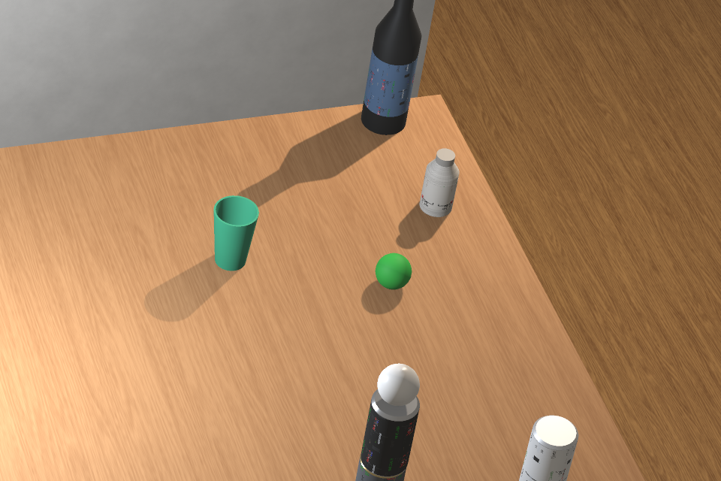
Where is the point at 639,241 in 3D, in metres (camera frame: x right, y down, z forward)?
(0.596, 0.002, 5.172)

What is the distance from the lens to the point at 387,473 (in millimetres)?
3308

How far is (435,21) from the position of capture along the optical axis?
5640mm

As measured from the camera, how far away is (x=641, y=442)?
474.5 centimetres

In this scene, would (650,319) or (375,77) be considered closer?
(375,77)

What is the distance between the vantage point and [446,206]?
3.89 meters

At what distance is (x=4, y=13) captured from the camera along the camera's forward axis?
12.603 feet

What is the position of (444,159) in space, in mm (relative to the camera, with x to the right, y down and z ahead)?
(133, -128, 3833)

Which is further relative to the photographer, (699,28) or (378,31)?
(699,28)

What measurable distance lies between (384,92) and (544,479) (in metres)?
0.81

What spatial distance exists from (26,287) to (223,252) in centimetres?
30.5

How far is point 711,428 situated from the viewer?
4.80 meters

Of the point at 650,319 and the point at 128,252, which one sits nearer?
the point at 128,252

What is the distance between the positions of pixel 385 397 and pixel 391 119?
88.5 centimetres

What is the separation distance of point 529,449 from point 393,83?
77.7 cm

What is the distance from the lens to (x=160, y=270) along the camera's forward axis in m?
3.73

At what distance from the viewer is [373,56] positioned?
3.95 metres
